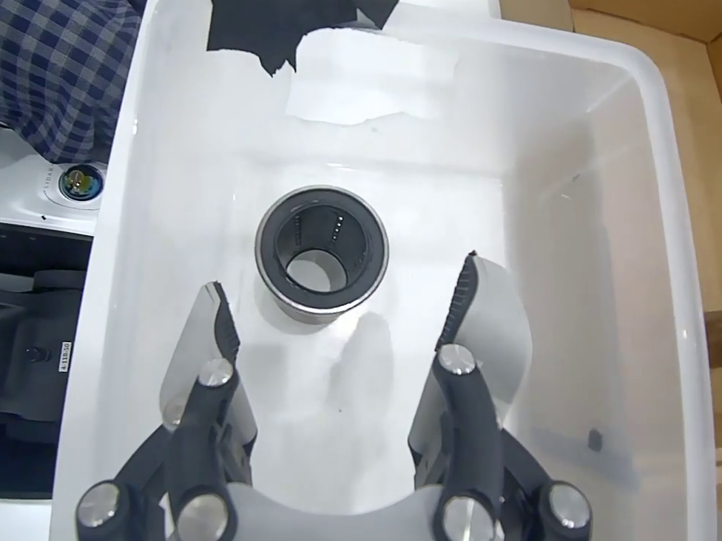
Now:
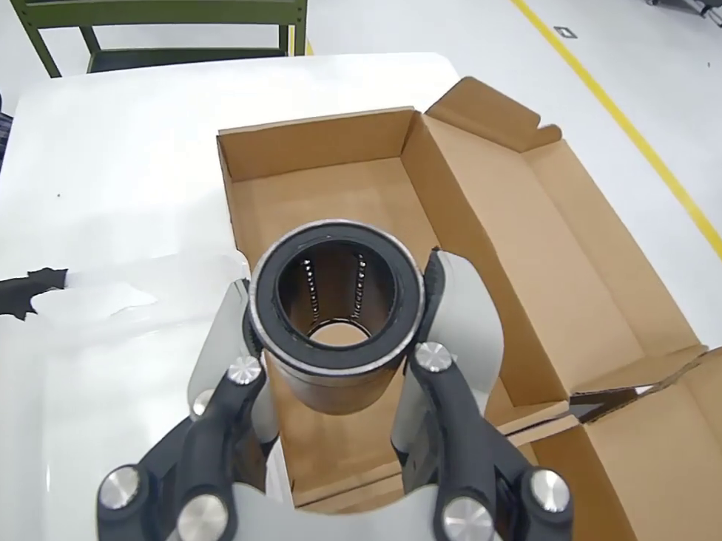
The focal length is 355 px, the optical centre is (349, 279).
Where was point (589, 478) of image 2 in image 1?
out of view
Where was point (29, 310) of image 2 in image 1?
[289, 60]
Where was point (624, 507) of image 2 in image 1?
out of view
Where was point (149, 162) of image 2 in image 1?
out of view
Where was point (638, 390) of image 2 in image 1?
out of view
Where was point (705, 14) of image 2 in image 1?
out of view
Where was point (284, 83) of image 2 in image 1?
out of view
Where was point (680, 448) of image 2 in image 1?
out of view
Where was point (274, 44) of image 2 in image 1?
out of view
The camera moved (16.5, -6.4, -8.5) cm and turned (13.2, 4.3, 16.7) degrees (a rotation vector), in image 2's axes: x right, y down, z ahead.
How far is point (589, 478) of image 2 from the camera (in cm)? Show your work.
Same point in image 1: out of view, so can't triangulate
Estimated depth: about 24.3 cm
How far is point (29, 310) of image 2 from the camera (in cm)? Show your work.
Same point in image 1: (289, 60)
Lens distortion: too large to triangulate
Estimated depth: about 23.5 cm
